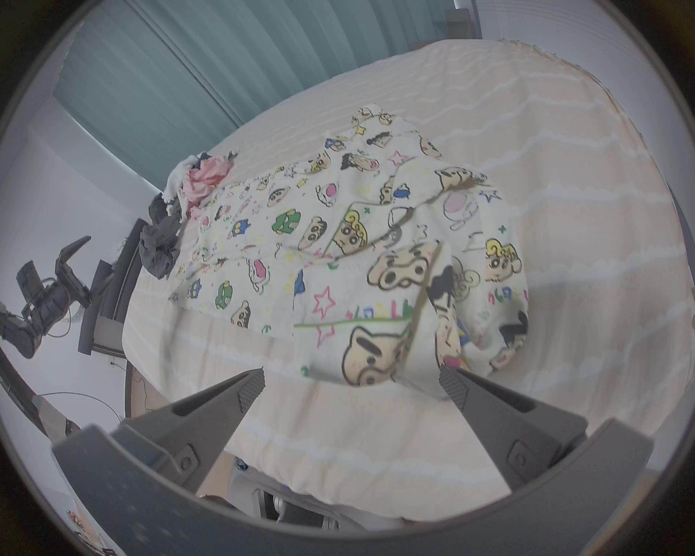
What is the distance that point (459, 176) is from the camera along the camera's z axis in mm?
159

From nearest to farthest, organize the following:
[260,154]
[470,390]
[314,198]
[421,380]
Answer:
[470,390]
[421,380]
[314,198]
[260,154]

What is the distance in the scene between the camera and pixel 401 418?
128mm

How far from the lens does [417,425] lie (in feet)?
0.400

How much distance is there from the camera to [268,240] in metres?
0.272

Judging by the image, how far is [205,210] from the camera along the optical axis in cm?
43.1

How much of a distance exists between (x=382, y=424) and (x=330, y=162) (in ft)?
1.152

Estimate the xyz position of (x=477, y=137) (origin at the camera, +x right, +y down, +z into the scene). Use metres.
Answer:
(0.179, -0.193, 0.186)

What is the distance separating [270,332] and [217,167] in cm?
65.0

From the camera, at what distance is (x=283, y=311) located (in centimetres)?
20.2

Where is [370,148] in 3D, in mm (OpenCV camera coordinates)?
(38, -208, 264)

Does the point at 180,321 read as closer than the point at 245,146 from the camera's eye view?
Yes

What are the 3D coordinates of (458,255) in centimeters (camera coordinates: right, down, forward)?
(10.2, -2.1, 15.6)

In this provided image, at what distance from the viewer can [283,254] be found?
24.2 centimetres

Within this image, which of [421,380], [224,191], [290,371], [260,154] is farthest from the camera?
[260,154]

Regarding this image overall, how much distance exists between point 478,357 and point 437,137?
11.49 inches

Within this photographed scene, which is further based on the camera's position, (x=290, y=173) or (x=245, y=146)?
(x=245, y=146)

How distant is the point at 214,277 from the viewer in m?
0.287

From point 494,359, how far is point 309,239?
225mm

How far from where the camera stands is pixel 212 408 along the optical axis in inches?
1.88

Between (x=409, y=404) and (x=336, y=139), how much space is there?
0.399 meters

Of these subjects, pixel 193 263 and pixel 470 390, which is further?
pixel 193 263

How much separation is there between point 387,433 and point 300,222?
0.889 feet
